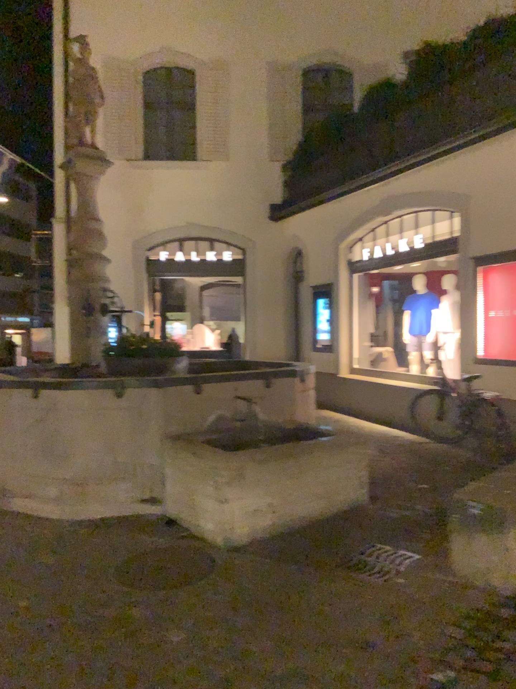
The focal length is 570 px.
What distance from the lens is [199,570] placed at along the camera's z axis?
11.7 ft

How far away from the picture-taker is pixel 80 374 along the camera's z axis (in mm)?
4707

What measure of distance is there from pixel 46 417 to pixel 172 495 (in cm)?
125

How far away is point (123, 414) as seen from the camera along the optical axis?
15.4ft

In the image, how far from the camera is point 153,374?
4.77 meters

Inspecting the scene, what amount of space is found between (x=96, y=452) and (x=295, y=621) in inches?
92.2

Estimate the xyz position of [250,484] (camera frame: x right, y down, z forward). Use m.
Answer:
(-0.05, 1.03, 4.02)

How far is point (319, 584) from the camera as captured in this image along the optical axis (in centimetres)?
338

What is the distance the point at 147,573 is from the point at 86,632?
26.1 inches

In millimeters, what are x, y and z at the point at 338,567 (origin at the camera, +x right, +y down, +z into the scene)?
(511, 1441, 3590)

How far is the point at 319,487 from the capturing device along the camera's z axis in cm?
433

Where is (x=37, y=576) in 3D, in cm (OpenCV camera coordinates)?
(-136, 148, 357)

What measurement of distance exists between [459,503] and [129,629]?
2.00 metres

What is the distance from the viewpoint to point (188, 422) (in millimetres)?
4906

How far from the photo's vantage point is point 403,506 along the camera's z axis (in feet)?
14.7

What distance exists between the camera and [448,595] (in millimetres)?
3176

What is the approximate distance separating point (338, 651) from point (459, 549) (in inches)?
56.2
